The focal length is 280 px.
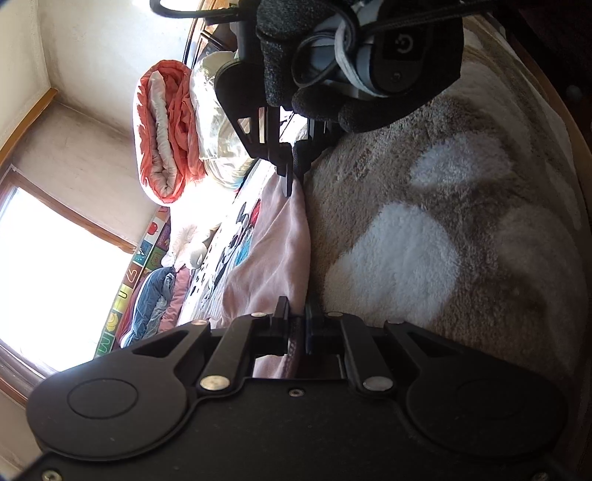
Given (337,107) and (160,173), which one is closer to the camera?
(337,107)

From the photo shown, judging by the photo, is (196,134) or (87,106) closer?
(196,134)

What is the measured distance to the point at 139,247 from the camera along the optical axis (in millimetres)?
1613

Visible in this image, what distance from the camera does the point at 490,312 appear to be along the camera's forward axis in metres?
0.072

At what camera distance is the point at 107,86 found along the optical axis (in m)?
1.286

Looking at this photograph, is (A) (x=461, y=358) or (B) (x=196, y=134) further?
(B) (x=196, y=134)

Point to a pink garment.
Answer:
(273, 252)

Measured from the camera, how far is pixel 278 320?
0.322 ft

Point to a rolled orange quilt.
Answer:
[162, 133]

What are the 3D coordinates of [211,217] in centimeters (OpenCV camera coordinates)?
(-35.2, -8.7, 108.3)

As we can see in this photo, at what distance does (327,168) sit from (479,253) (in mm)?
155

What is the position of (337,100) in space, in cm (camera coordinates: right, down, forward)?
(1.8, -6.3, 11.4)

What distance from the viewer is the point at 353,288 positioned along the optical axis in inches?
5.11

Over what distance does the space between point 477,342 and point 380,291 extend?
0.164ft

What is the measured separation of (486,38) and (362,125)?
213 millimetres

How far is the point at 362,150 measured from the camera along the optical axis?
180mm

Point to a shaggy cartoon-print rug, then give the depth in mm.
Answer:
(400, 259), 112 mm

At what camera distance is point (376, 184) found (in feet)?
0.487

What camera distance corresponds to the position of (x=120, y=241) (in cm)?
159.7

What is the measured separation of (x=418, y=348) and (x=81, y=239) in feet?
6.811
